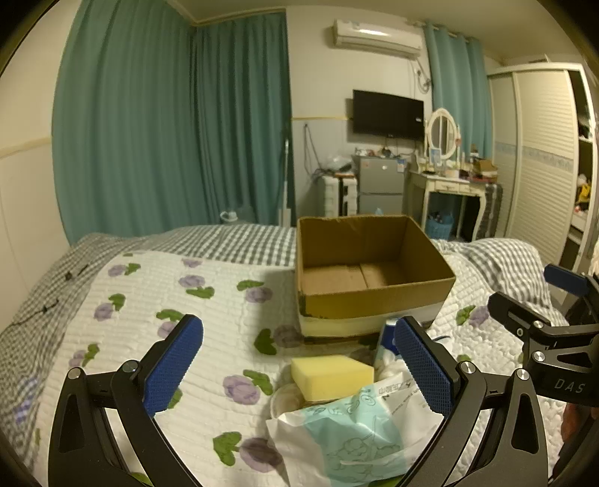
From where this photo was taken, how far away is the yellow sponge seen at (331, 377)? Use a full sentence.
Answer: The camera sees the yellow sponge seen at (331, 377) at a depth of 19.0 centimetres.
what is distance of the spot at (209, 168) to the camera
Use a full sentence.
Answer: The spot at (209, 168) is at a depth of 202.4 centimetres.
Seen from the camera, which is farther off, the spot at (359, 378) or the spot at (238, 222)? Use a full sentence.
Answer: When the spot at (359, 378) and the spot at (238, 222) are compared by camera distance, the farther is the spot at (238, 222).
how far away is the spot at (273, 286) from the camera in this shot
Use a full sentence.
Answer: The z-distance from the camera to the spot at (273, 286) is 41.4 centimetres.
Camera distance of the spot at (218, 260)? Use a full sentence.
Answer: The distance from the camera to the spot at (218, 260) is 46.9 centimetres.
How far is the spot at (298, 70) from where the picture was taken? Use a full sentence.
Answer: The range from the camera to the spot at (298, 70) is 165.5 centimetres.
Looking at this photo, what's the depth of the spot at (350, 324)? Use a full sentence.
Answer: The spot at (350, 324) lies at roughly 28.5 centimetres from the camera.
